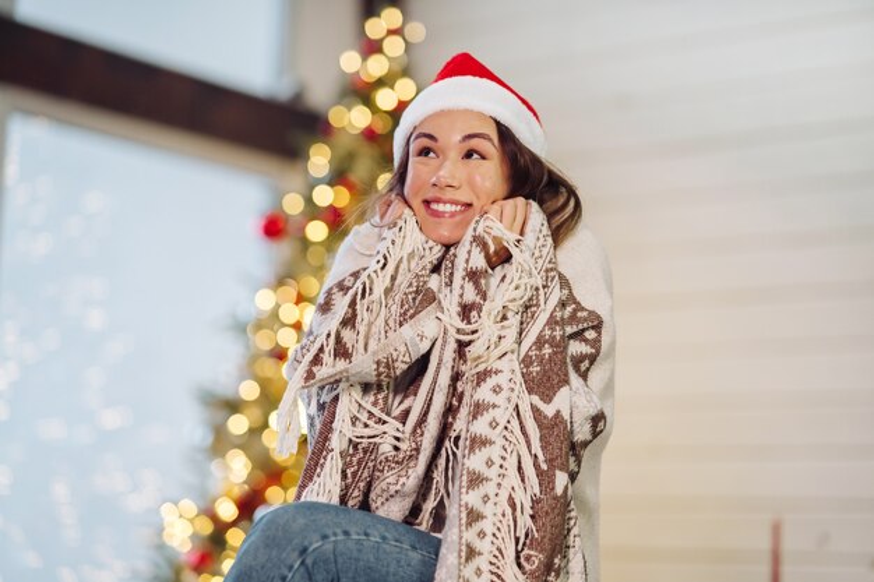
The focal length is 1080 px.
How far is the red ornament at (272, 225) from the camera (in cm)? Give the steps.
Edges: (274, 211), (274, 240)
Physical size ≈ 9.3 cm
Size in pixels = 240 - 211 = 29 px
Distance from the camera = focal length · physical size / size in pixels = 1080 · 9.3 / 29 = 346.3 cm
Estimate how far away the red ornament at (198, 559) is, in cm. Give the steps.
Edges: (185, 561), (212, 561)
Physical size ≈ 8.2 cm
Size in pixels = 212 - 185 = 27 px
Distance from the camera = focal length · physical size / size in pixels = 1080 · 8.2 / 27 = 328.0 cm
